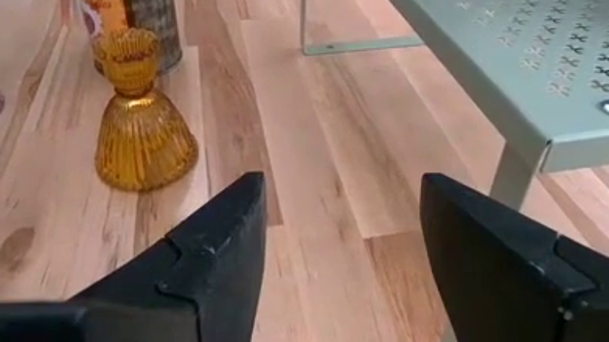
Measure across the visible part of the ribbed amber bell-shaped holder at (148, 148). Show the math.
Actual size ≈ 10.2 cm
Edge pixels: (144, 30), (146, 190)
Size in pixels = √((146 − 144)² + (190 − 30)²) = 160 px
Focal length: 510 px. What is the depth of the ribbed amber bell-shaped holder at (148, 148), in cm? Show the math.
Depth = focal length × actual size / size in pixels = 510 × 10.2 / 160 = 32.5 cm
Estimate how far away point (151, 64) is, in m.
0.307
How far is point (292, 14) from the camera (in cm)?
54.4
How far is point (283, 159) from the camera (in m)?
0.358
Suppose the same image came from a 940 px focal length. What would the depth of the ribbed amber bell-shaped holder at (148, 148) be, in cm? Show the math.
Depth = focal length × actual size / size in pixels = 940 × 10.2 / 160 = 59.9 cm
